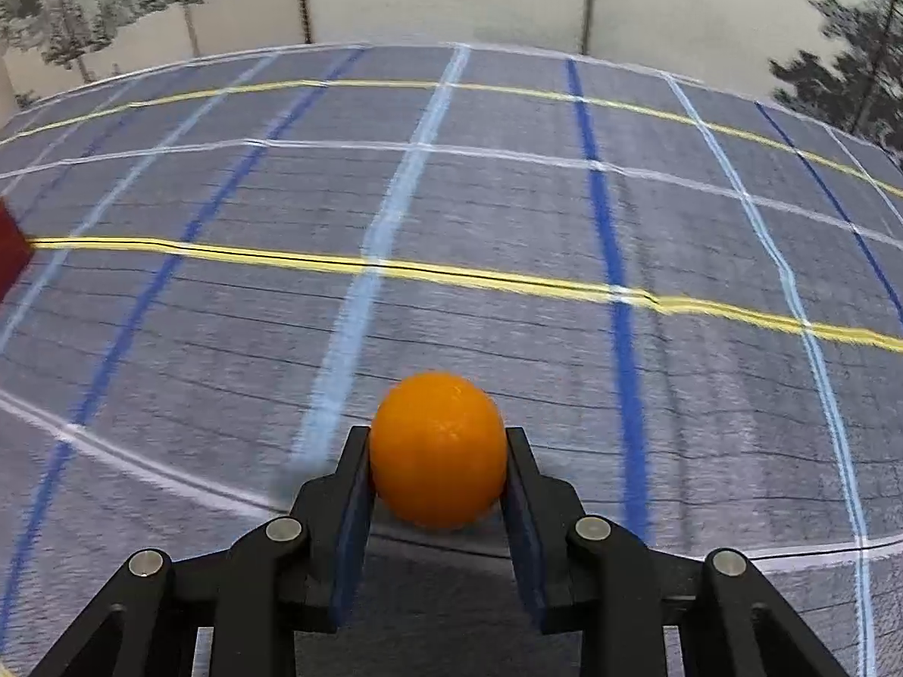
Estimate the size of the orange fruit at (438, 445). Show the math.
True size ≈ 3.6 cm
Opposite edges: (438, 372), (438, 528)
Size in pixels = 528 - 372 = 156 px
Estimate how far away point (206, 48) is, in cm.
92.1
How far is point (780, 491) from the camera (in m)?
0.12
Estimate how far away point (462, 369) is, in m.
0.16
